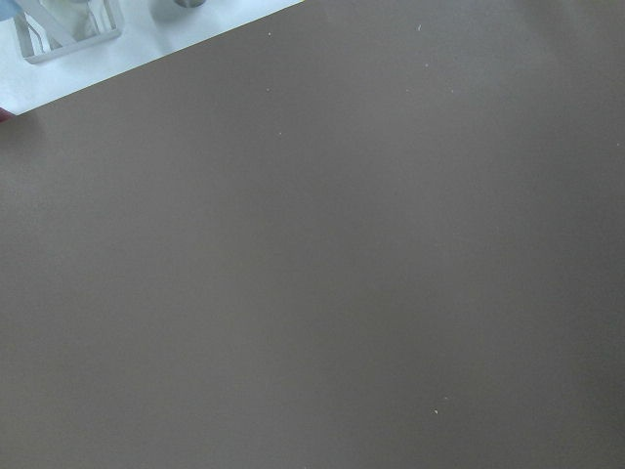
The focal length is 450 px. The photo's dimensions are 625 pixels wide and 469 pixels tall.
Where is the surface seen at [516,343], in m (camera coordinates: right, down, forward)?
(0.202, 0.105, 0.451)

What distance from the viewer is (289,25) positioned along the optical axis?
1.611 ft

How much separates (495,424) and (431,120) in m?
0.31

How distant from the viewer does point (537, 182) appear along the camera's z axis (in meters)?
0.47

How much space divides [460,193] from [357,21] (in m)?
0.21

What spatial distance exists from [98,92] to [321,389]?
1.279 ft

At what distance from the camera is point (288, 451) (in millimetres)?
443

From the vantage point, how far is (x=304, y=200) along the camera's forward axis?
0.47 metres

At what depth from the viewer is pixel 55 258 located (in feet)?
1.53

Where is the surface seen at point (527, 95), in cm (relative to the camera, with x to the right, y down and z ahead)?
(22.6, -15.0, 47.8)

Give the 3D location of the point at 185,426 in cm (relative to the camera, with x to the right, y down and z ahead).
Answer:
(-12.6, 18.6, 44.7)

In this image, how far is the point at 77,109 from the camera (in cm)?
48.5

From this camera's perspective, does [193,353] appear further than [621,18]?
No

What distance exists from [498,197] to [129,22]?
50.8 cm

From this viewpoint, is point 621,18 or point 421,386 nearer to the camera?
point 421,386

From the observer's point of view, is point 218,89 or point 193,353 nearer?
point 193,353

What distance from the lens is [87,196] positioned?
0.47 m

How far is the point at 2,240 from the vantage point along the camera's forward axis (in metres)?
0.47

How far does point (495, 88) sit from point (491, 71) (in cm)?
1.9

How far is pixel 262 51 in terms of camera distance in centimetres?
48.8

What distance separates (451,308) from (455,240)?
0.07 meters
